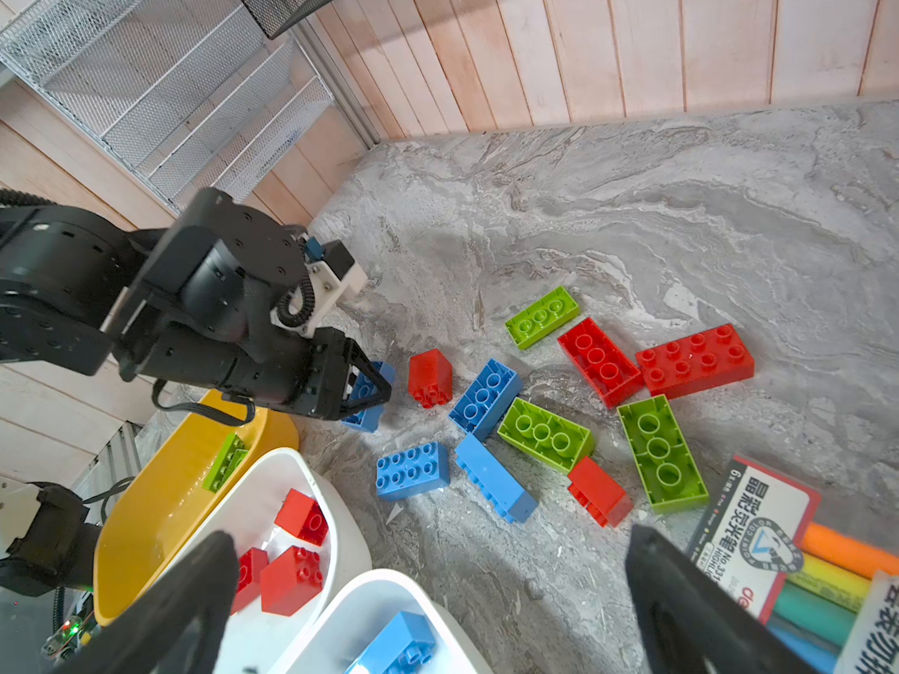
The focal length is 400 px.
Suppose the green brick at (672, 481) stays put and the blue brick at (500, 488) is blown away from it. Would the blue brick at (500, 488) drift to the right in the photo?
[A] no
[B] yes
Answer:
[A] no
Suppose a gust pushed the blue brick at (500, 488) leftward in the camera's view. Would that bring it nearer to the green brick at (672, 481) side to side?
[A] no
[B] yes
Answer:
[A] no
